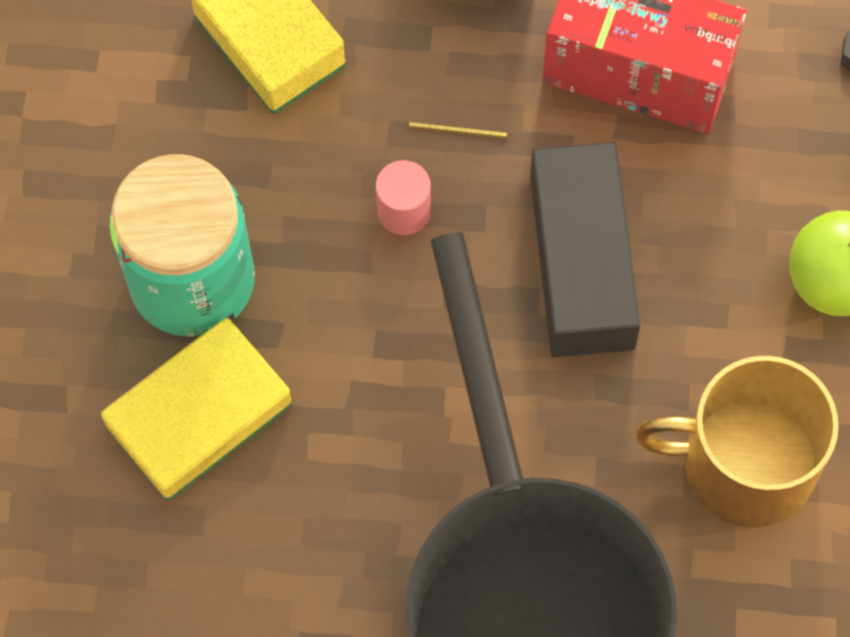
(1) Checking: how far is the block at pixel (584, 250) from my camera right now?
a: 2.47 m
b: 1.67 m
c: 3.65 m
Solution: b
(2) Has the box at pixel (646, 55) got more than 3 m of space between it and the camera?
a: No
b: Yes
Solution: a
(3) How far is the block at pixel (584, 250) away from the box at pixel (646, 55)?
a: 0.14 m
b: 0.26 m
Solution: a
